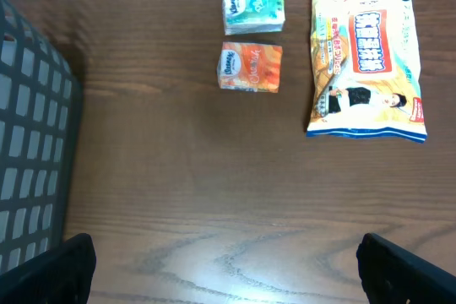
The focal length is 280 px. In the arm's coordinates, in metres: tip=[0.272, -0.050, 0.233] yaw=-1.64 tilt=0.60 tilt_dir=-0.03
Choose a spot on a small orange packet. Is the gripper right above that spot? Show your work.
Small orange packet: pixel (250, 60)
Spot straight below the gripper: (227, 208)
Offset right in the image ≈ 0.026 m
Offset up in the image ≈ 0.176 m
Image right, in the arm's axes = (cos(yaw), sin(yaw)) = (cos(-1.64), sin(-1.64)) = (-0.069, -0.998)
Image up, in the arm's axes = (-sin(yaw), cos(yaw)) = (0.998, -0.069)
Move = offset right * image right + offset up * image up = 0.026 * (-0.069, -0.998) + 0.176 * (0.998, -0.069) = (0.174, -0.038) m
New position = tip + move = (0.272, -0.050) + (0.174, -0.038) = (0.446, -0.088) m
Length of the move = sqrt(0.174^2 + (-0.038)^2) = 0.178 m
Lined up (within 0.02 m)? 0.178 >= 0.02, so no
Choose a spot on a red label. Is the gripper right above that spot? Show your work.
Red label: pixel (371, 62)
Spot straight below the gripper: (227, 208)
Offset right in the image ≈ 0.164 m
Offset up in the image ≈ 0.167 m
Image right, in the arm's axes = (cos(yaw), sin(yaw)) = (cos(-1.64), sin(-1.64)) = (-0.069, -0.998)
Image up, in the arm's axes = (-sin(yaw), cos(yaw)) = (0.998, -0.069)
Move = offset right * image right + offset up * image up = 0.164 * (-0.069, -0.998) + 0.167 * (0.998, -0.069) = (0.155, -0.175) m
New position = tip + move = (0.272, -0.050) + (0.155, -0.175) = (0.427, -0.225) m
Length of the move = sqrt(0.155^2 + (-0.175)^2) = 0.234 m
Lined up (within 0.02 m)? 0.234 >= 0.02, so no
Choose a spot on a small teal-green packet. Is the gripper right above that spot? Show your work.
Small teal-green packet: pixel (252, 16)
Spot straight below the gripper: (227, 208)
Offset right in the image ≈ 0.028 m
Offset up in the image ≈ 0.232 m
Image right, in the arm's axes = (cos(yaw), sin(yaw)) = (cos(-1.64), sin(-1.64)) = (-0.069, -0.998)
Image up, in the arm's axes = (-sin(yaw), cos(yaw)) = (0.998, -0.069)
Move = offset right * image right + offset up * image up = 0.028 * (-0.069, -0.998) + 0.232 * (0.998, -0.069) = (0.230, -0.044) m
New position = tip + move = (0.272, -0.050) + (0.230, -0.044) = (0.502, -0.094) m
Length of the move = sqrt(0.230^2 + (-0.044)^2) = 0.234 m
Lined up (within 0.02 m)? 0.234 >= 0.02, so no
